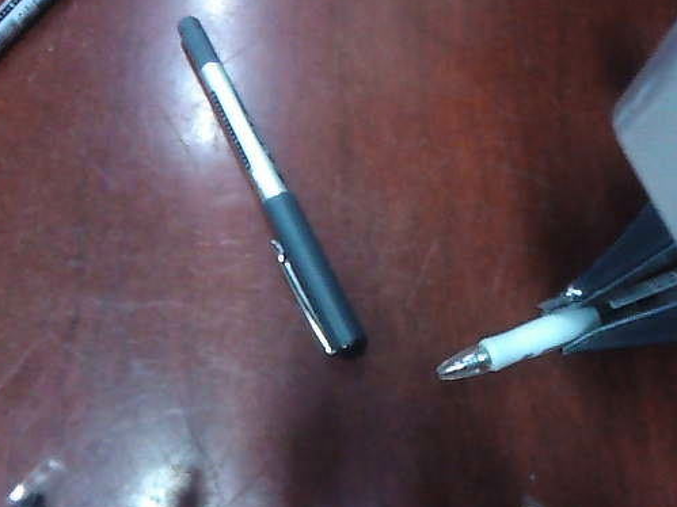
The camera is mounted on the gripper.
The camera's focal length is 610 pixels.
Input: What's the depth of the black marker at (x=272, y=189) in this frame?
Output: 8.3 in
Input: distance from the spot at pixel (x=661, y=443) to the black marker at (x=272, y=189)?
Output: 6.0 in
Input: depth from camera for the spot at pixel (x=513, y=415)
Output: 7.8 in
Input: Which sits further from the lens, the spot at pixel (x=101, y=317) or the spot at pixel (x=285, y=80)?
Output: the spot at pixel (x=285, y=80)
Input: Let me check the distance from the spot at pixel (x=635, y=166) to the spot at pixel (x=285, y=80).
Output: 6.5 in
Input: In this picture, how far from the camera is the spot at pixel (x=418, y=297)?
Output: 8.2 in
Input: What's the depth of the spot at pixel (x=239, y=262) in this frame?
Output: 8.2 in
